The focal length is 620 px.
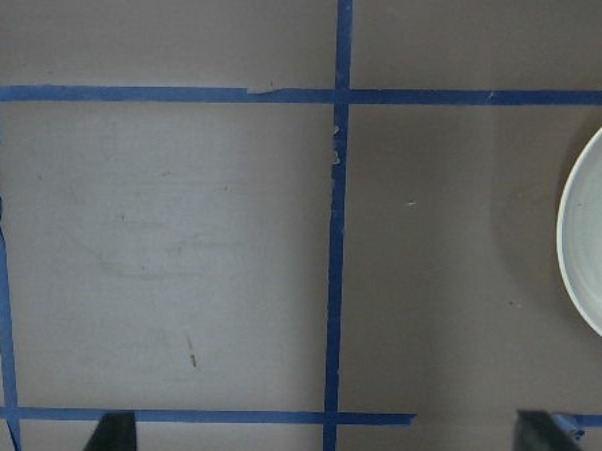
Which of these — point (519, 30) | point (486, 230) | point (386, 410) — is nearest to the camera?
point (519, 30)

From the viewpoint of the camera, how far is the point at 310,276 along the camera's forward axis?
448 millimetres

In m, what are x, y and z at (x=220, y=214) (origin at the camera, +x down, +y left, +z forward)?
(-0.008, 0.057, 0.436)

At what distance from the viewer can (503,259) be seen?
45.0 cm

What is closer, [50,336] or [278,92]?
[278,92]

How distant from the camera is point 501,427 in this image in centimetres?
48.0

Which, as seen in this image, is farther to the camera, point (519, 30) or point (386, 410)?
point (386, 410)

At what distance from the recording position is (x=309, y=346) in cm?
46.0

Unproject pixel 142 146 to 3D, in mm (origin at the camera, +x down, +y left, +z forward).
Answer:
(-55, 110, 423)

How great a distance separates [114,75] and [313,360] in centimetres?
24.9

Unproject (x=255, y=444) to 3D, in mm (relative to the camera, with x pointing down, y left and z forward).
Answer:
(167, 35, 477)

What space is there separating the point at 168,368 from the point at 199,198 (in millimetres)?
132

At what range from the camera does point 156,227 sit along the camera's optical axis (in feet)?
1.43

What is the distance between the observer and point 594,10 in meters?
0.41

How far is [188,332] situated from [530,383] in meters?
0.26

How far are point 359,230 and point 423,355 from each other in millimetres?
107

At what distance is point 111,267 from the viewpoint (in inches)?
17.39

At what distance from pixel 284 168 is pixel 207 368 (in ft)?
0.53

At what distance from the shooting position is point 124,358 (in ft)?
1.50

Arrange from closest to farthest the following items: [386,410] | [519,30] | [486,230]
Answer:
[519,30], [486,230], [386,410]

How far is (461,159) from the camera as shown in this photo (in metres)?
0.43

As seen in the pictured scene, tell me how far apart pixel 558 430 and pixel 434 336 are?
328 mm
